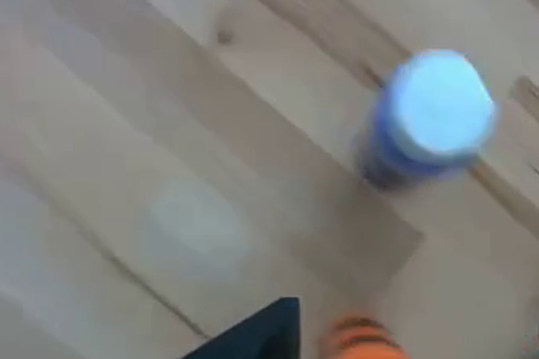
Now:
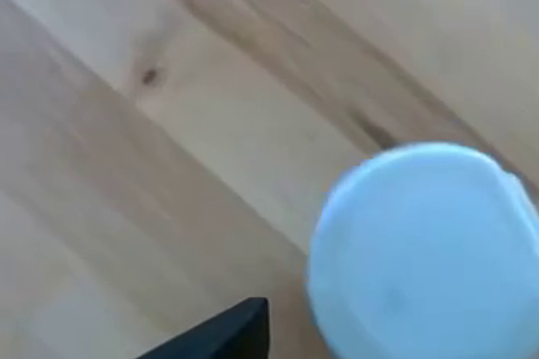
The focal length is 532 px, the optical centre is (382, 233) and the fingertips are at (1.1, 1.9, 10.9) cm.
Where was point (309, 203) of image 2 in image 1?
[333, 122]
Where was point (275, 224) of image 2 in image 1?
[311, 137]
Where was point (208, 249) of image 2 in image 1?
[269, 154]
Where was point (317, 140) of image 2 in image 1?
[338, 82]
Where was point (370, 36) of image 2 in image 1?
[373, 17]
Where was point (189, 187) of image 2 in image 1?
[254, 113]
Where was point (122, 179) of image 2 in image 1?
[208, 107]
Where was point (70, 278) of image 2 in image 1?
[177, 178]
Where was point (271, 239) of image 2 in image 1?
[309, 147]
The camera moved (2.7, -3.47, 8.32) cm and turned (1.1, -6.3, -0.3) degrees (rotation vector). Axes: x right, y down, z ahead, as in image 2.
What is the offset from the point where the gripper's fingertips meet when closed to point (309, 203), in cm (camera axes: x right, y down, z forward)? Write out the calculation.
Match in image 1: (333, 122)
Lens distortion: small
With the camera's turn undone = (333, 122) rotated by (-1.1, 6.3, 0.3) degrees = (392, 133)
Disparity in x = 392 - 309 = 83 px
Pixels from centre = 392 - 382 = 10 px
Depth = (focal length · move right - pixels from centre · move ahead) / disparity = (532 · 2.7 - 10 · 8.32) / 83 = (1436.4 - 83.2) / 83 = 1353.2 / 83 = 16.3 cm
Right of the camera = (x - centre x) · depth / focal length = (309 - 382) · 16.3 / 532 = -2.2 cm
Down from the camera = (y - centre y) · depth / focal length = (203 - 233) · 16.3 / 532 = -0.9 cm
From the fingertips = (right, down, depth) - fingertips = (-2.2, -0.9, 16.3) - (1.1, 1.9, 10.9) = (-3.3, -2.8, 5.4) cm
Between the fingers? no
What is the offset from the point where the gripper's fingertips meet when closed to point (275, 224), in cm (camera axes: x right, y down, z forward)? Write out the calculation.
Match in image 1: (311, 137)
Lens distortion: small
With the camera's turn undone = (311, 137) rotated by (-1.1, 6.3, 0.3) degrees = (371, 148)
Disparity in x = 371 - 275 = 96 px
Pixels from centre = 371 - 382 = -11 px
Depth = (focal length · move right - pixels from centre · move ahead) / disparity = (532 · 2.7 - (-11) · 8.32) / 96 = (1436.4 - (-91.52)) / 96 = 1527.92 / 96 = 15.9 cm
Right of the camera = (x - centre x) · depth / focal length = (275 - 382) · 15.9 / 532 = -3.2 cm
Down from the camera = (y - centre y) · depth / focal length = (224 - 233) · 15.9 / 532 = -0.3 cm
From the fingertips = (right, down, depth) - fingertips = (-3.2, -0.3, 15.9) - (1.1, 1.9, 10.9) = (-4.3, -2.2, 5.0) cm
Between the fingers? no
